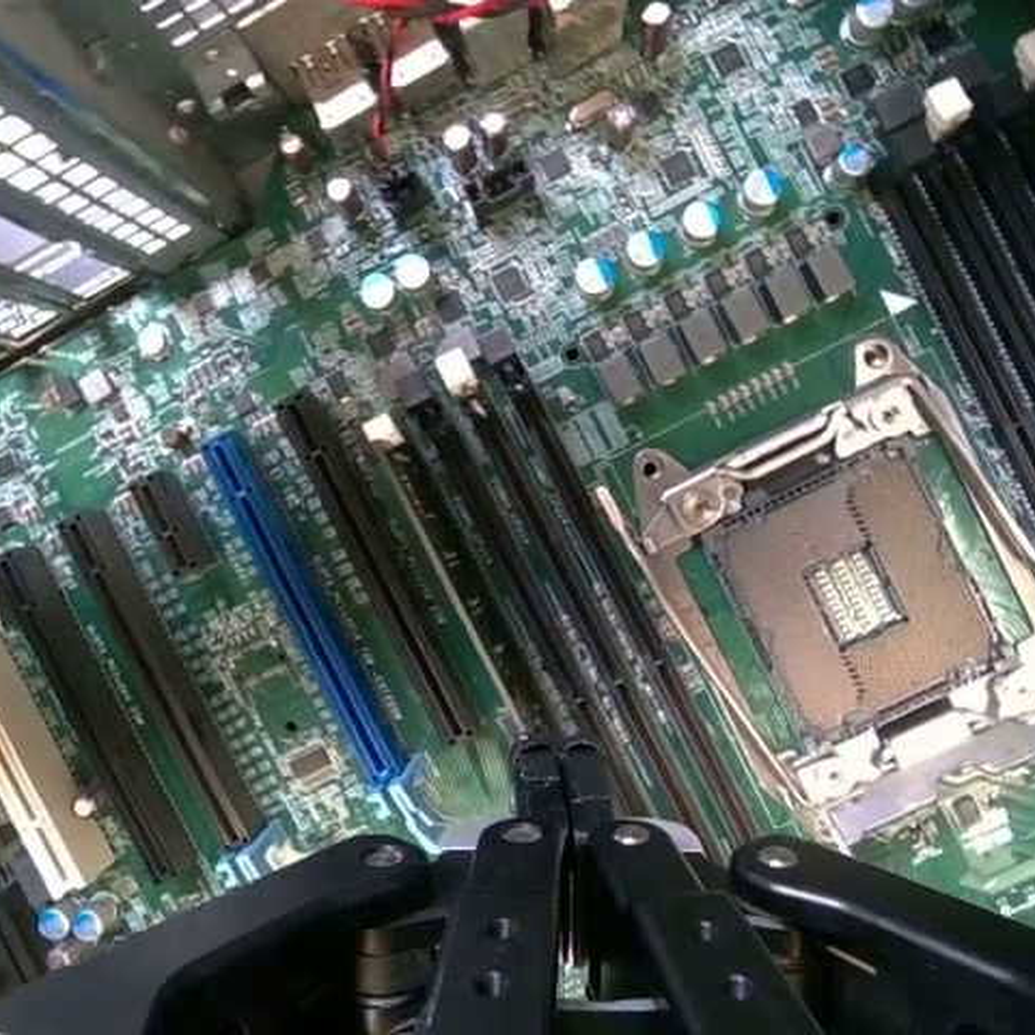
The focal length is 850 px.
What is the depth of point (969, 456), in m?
0.189
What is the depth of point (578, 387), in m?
0.201
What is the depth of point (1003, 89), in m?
0.170
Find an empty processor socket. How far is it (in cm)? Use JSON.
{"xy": [854, 596], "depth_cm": 19.7}
